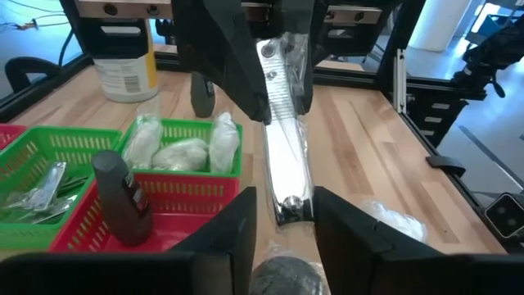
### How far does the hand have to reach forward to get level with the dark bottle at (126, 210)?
Around 11.1 centimetres

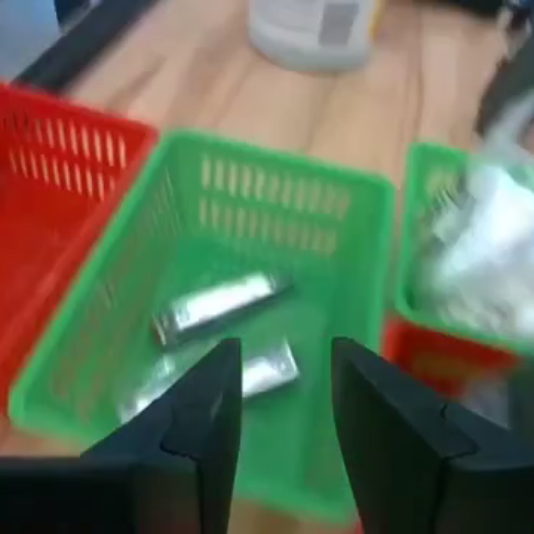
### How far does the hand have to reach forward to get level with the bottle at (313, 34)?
Around 29.7 centimetres

